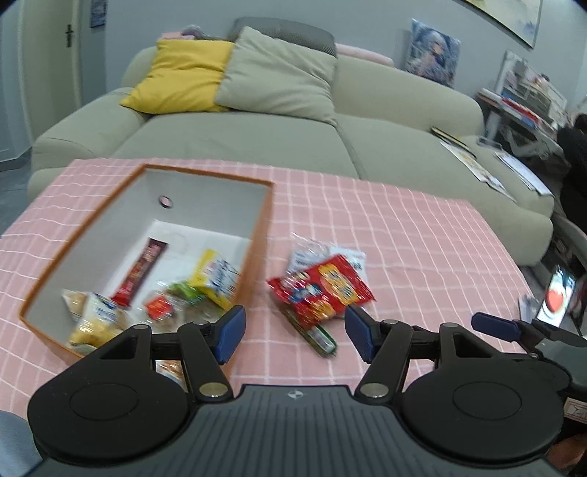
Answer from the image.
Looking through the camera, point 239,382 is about 27.8 centimeters away.
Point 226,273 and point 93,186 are 43.7 centimeters apart.
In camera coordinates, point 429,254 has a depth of 48.6 centimeters.
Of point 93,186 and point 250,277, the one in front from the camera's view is point 250,277.
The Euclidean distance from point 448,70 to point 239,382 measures 166.6 centimeters.
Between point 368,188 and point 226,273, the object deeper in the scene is point 368,188.
